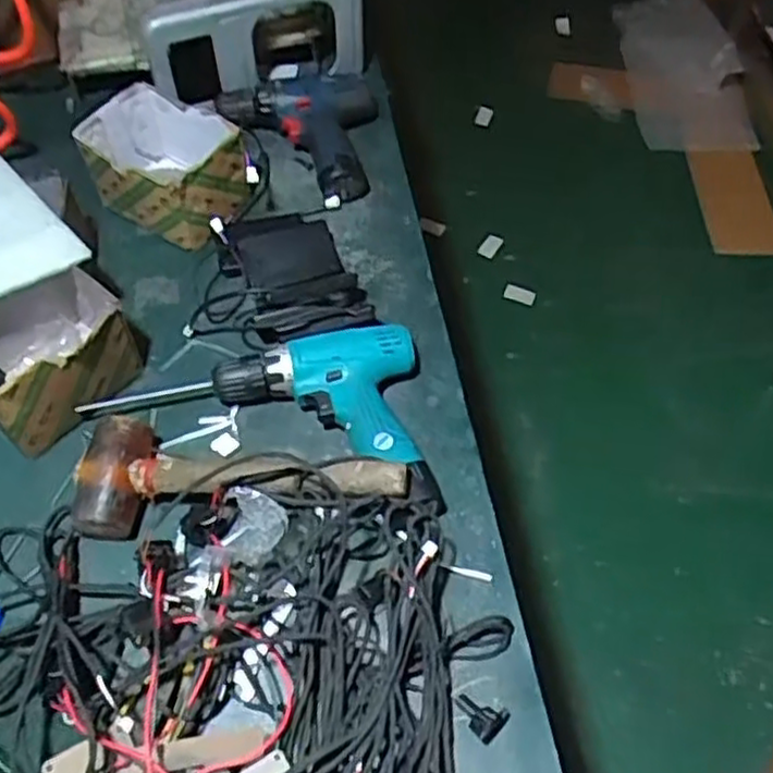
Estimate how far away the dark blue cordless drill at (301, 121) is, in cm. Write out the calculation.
Endpoints: (216, 108), (378, 108)
True size ≈ 18.4 cm
Apparent size = 378 - 216 = 162 px
Focal length ≈ 780 px
Depth = focal length × true size / apparent size = 780 × 18.4 / 162 = 88.6 cm
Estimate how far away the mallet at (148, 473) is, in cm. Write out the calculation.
Endpoints: (74, 477), (408, 477)
True size ≈ 28.0 cm
Apparent size = 408 - 74 = 334 px
Depth = focal length × true size / apparent size = 780 × 28.0 / 334 = 65.4 cm
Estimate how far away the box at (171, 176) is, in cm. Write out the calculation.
Endpoints: (81, 121), (244, 206)
True size ≈ 19.4 cm
Apparent size = √((244 - 81)² + (206 - 121)²) = 184 px
Depth = focal length × true size / apparent size = 780 × 19.4 / 184 = 82.2 cm
